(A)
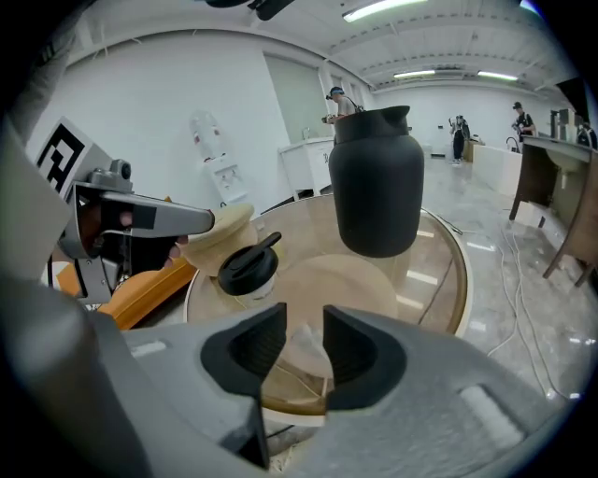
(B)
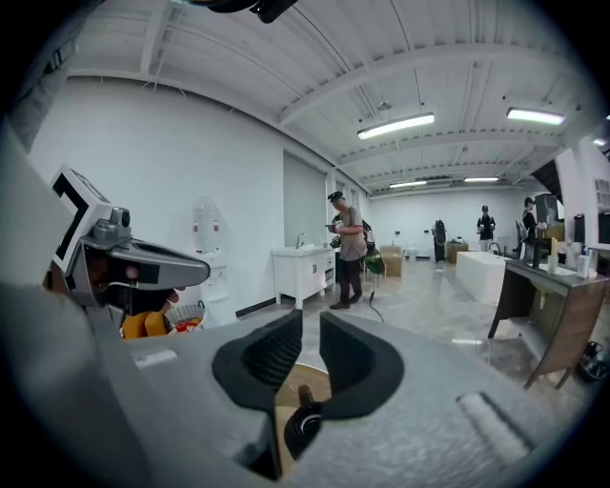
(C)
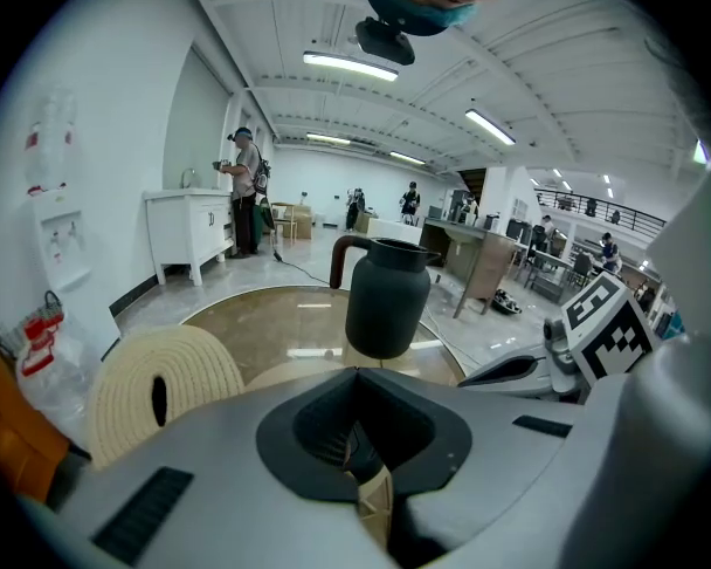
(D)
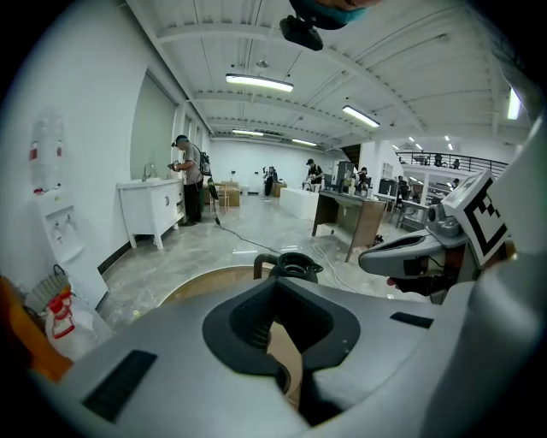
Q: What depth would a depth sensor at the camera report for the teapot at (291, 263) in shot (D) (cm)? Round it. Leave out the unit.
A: 34
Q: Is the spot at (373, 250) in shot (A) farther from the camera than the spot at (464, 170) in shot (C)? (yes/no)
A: No.
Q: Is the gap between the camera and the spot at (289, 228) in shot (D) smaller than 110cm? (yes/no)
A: No.
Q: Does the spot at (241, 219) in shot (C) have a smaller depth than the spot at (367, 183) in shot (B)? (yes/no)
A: Yes.
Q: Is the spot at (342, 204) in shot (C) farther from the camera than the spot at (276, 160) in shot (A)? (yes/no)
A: Yes.
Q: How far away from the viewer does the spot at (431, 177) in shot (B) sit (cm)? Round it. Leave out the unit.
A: 382
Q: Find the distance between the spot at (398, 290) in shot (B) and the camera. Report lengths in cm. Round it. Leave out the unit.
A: 232
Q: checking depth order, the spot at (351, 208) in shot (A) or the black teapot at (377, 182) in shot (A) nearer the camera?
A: black teapot at (377, 182) in shot (A)
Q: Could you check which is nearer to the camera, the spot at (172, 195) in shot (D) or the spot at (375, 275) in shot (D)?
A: spot at (375, 275) in shot (D)
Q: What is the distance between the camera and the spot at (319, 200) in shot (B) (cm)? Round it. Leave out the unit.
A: 330
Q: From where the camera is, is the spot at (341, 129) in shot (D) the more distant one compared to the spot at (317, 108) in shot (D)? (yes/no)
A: Yes.
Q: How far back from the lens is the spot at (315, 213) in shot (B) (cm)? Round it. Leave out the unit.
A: 314
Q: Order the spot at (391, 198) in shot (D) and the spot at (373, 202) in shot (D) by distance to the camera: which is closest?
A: spot at (373, 202) in shot (D)
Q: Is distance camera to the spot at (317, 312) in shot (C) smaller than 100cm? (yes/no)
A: Yes.
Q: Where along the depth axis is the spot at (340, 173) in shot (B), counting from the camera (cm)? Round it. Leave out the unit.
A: 393
